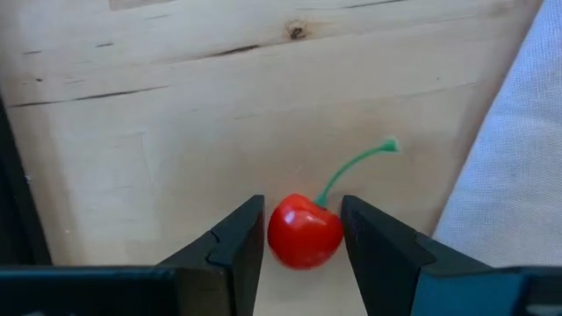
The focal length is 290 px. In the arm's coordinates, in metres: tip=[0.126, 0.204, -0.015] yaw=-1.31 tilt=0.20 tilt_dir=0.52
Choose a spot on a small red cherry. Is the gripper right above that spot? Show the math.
Small red cherry: at (305, 229)
Spot straight below the gripper: (309, 211)
Error right in the image ≈ -0.001 m
Error up in the image ≈ -0.002 m
Image right, in the arm's axes = (cos(yaw), sin(yaw)) = (cos(-1.31), sin(-1.31)) = (0.258, -0.966)
Image up, in the arm's axes = (-sin(yaw), cos(yaw)) = (0.966, 0.258)
Move = error right × image right + error up × image up = -0.001 × (0.258, -0.966) + (-0.002) × (0.966, 0.258) = (-0.002, 0.000) m
New position = tip + move = (0.126, 0.204) + (-0.002, 0.000) = (0.124, 0.204) m
Distance to move = √((-0.002)² + 0.000²) = 0.002 m
Lined up (within 0.02 m)? 0.002 < 0.02, so yes
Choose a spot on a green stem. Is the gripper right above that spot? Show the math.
Green stem: at (389, 147)
Spot straight below the gripper: (309, 211)
Error right in the image ≈ 0.030 m
Error up in the image ≈ 0.024 m
Image right, in the arm's axes = (cos(yaw), sin(yaw)) = (cos(-1.31), sin(-1.31)) = (0.258, -0.966)
Image up, in the arm's axes = (-sin(yaw), cos(yaw)) = (0.966, 0.258)
Move = error right × image right + error up × image up = 0.030 × (0.258, -0.966) + 0.024 × (0.966, 0.258) = (0.031, -0.023) m
New position = tip + move = (0.126, 0.204) + (0.031, -0.023) = (0.157, 0.181) m
Distance to move = √(0.031² + (-0.023)²) = 0.039 m
Lined up (within 0.02 m)? 0.039 ≥ 0.02, so no
